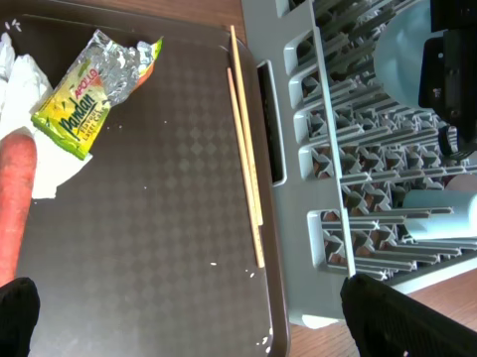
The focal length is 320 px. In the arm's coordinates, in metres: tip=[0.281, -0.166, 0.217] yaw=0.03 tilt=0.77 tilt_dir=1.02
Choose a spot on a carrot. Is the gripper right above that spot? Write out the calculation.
Carrot: pixel (17, 152)
Spot straight below the gripper: (73, 251)
Offset right in the image ≈ -0.052 m
Offset up in the image ≈ 0.079 m
Image right, in the arm's axes = (cos(yaw), sin(yaw)) = (cos(0.03), sin(0.03)) = (1.000, 0.030)
Image up, in the arm's axes = (-sin(yaw), cos(yaw)) = (-0.030, 1.000)
Move = offset right × image right + offset up × image up = -0.052 × (1.000, 0.030) + 0.079 × (-0.030, 1.000) = (-0.054, 0.077) m
Target = tip + move = (0.281, -0.166) + (-0.054, 0.077) = (0.227, -0.089) m
Length of the move = √((-0.054)² + 0.077²) = 0.094 m
Lined up (within 0.02 m)? 0.094 ≥ 0.02, so no
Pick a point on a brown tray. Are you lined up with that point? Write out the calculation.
Brown tray: pixel (143, 221)
Spot straight below the gripper: (73, 251)
Offset right in the image ≈ 0.064 m
Offset up in the image ≈ 0.028 m
Image right, in the arm's axes = (cos(yaw), sin(yaw)) = (cos(0.03), sin(0.03)) = (1.000, 0.030)
Image up, in the arm's axes = (-sin(yaw), cos(yaw)) = (-0.030, 1.000)
Move = offset right × image right + offset up × image up = 0.064 × (1.000, 0.030) + 0.028 × (-0.030, 1.000) = (0.063, 0.030) m
Target = tip + move = (0.281, -0.166) + (0.063, 0.030) = (0.344, -0.136) m
Length of the move = √(0.063² + 0.030²) = 0.070 m
Lined up (within 0.02 m)? 0.070 ≥ 0.02, so no
